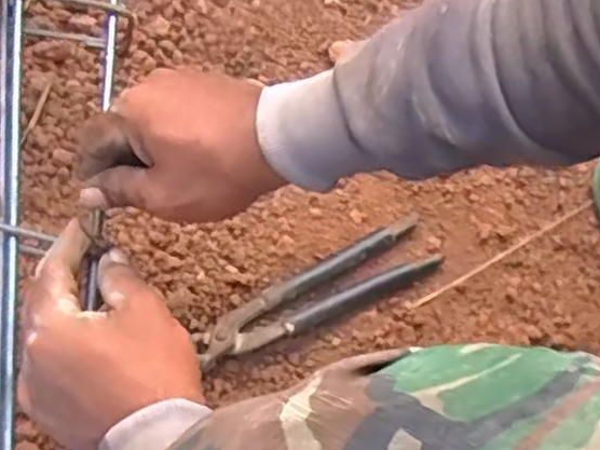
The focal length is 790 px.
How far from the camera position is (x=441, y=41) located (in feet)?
1.237

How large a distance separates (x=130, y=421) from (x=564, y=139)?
25.5cm

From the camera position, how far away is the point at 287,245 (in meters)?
0.650

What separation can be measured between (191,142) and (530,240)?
35.7 cm

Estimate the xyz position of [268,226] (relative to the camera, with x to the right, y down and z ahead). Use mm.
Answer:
(-27, 1, 655)

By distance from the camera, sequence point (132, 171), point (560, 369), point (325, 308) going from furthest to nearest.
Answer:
1. point (325, 308)
2. point (132, 171)
3. point (560, 369)

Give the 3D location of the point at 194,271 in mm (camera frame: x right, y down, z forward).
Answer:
(-85, 38, 638)

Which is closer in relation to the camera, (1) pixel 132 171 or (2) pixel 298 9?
(1) pixel 132 171

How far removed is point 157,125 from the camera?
43.0 centimetres

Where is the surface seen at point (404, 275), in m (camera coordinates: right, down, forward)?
(0.085, 0.041, 0.655)

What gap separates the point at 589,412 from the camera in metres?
0.247

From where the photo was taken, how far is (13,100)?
0.534 m

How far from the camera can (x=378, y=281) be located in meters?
0.650

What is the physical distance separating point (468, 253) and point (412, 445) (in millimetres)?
475

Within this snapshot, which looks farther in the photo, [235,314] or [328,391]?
[235,314]

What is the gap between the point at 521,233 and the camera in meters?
0.676

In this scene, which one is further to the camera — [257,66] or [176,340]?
[257,66]

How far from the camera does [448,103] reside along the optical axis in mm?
373

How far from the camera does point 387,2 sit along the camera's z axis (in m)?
0.716

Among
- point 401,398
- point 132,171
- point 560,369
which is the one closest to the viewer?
point 401,398

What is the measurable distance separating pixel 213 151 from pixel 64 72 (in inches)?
12.19

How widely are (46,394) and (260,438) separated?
253mm

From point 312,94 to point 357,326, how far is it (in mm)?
280
